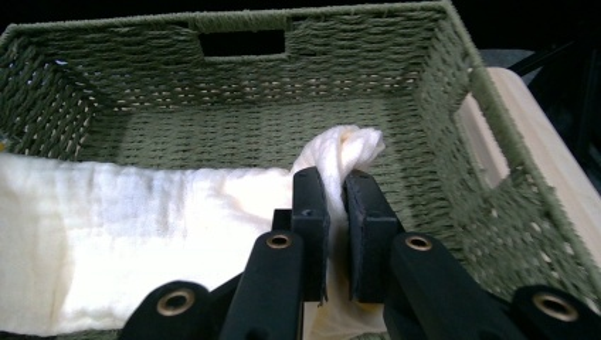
Comparing how far the small twisted tuft at (343, 152) and pixel (230, 153) are from the camera, the nearer is the small twisted tuft at (343, 152).
In this photo, of pixel (119, 94) and pixel (428, 220), the one closer to the camera is pixel (428, 220).
The depth gap between pixel (485, 218) and the farther pixel (425, 139) is 0.104 m.
The direct distance between pixel (428, 220) and the small twisted tuft at (343, 152) works out to 0.212 m.
Pixel (474, 166) is at a depth of 0.239 m.
The camera sees pixel (75, 72) at a depth of 0.301 m.
Going straight from pixel (230, 153) to pixel (425, 139) covers 0.209 m.
Between pixel (119, 94) and pixel (75, 72), the distance is 0.042 m.
